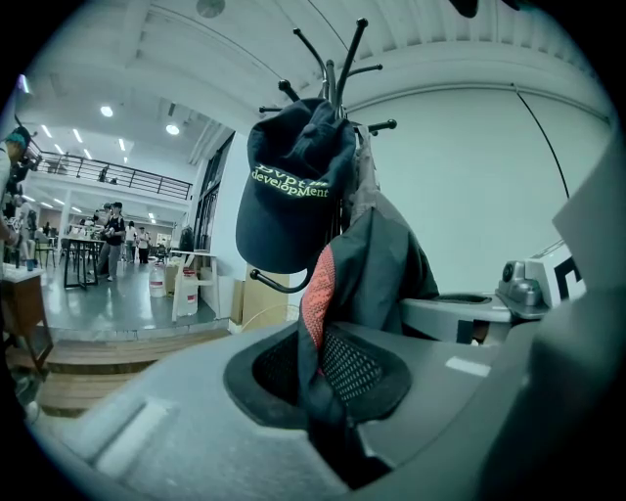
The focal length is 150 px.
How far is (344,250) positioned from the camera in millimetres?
103

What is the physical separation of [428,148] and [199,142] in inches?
249.12

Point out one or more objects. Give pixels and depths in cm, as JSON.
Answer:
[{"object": "garment", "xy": [377, 263], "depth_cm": 10.5}]

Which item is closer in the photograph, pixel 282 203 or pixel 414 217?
pixel 282 203

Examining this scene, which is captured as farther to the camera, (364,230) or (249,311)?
(249,311)

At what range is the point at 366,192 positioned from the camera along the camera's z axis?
172 millimetres

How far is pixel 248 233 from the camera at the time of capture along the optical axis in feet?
0.548

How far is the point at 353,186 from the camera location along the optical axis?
0.632 feet

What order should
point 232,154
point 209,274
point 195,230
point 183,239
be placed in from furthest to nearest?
point 195,230 > point 183,239 > point 232,154 > point 209,274

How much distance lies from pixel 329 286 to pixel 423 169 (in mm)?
1158

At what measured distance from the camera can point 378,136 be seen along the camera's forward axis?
99.4 cm

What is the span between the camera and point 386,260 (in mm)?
106

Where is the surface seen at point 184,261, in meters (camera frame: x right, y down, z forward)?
(-1.359, 0.150, 1.272)

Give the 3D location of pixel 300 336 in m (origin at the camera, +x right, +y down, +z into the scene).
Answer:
(-0.007, 0.056, 0.084)

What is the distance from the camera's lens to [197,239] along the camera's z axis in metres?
3.959

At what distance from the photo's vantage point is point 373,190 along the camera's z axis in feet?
0.547

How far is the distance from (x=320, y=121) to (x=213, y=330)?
191.7 centimetres

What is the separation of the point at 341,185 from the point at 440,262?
2.997 ft
